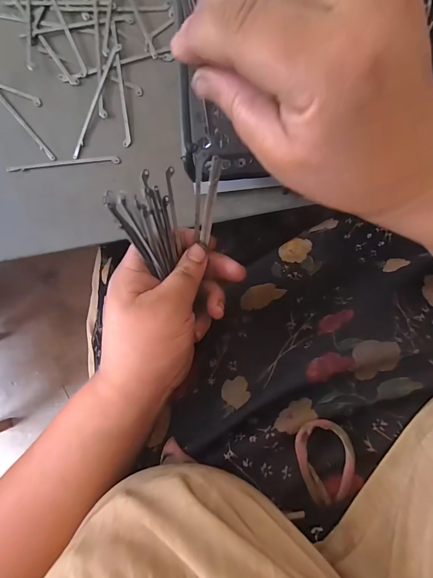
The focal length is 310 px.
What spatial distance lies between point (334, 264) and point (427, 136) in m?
0.178

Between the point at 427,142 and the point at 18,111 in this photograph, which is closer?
the point at 427,142

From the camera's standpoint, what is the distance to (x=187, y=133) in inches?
8.51

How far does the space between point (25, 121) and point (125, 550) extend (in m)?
0.357

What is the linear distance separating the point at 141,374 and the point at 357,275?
0.204 meters

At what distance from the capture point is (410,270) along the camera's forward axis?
0.261 meters

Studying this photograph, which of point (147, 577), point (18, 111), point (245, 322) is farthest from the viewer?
point (18, 111)

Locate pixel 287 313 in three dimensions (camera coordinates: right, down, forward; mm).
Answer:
(59, 20, 260)

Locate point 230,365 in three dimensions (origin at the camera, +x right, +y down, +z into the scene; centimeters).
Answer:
(1.1, 5.9, 24.0)

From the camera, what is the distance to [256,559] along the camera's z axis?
126 mm

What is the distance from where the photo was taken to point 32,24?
0.297 metres

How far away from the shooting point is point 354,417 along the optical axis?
0.673 feet

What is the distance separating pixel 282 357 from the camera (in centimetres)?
23.2

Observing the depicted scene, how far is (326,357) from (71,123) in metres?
0.312

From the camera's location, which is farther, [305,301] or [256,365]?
[305,301]

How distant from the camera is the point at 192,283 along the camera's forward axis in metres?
0.219

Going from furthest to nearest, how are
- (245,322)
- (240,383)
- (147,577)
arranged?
(245,322) → (240,383) → (147,577)

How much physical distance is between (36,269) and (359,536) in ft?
2.786

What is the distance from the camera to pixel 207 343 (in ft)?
0.837

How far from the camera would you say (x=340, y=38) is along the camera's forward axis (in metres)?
0.102

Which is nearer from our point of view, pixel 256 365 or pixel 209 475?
pixel 209 475

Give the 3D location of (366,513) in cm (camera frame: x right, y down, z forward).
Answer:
(8.1, 12.1, 16.9)

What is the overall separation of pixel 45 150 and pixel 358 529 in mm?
386
